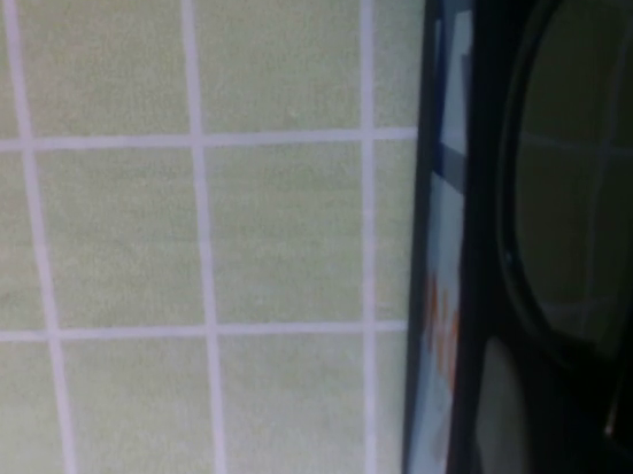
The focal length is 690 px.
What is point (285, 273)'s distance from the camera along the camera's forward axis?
0.17 m

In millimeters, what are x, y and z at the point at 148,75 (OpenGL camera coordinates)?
(-38, 37, -160)

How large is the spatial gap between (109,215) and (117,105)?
0.03 meters

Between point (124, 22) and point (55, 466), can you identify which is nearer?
point (124, 22)

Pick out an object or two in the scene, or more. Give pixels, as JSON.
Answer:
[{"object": "glasses", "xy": [580, 181]}]

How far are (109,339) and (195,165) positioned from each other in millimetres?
50

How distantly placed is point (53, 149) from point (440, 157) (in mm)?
89

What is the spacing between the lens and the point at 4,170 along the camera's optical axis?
165 mm

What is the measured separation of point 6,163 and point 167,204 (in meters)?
0.04

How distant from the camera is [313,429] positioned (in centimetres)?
18.0

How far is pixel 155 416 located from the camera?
0.18m

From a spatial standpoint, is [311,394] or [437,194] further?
[311,394]

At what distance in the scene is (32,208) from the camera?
6.57 inches

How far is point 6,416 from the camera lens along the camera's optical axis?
0.18 metres

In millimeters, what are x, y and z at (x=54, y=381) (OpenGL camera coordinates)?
(-67, -37, -177)

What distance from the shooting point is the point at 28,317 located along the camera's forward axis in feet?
0.57

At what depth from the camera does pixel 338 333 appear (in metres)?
0.17
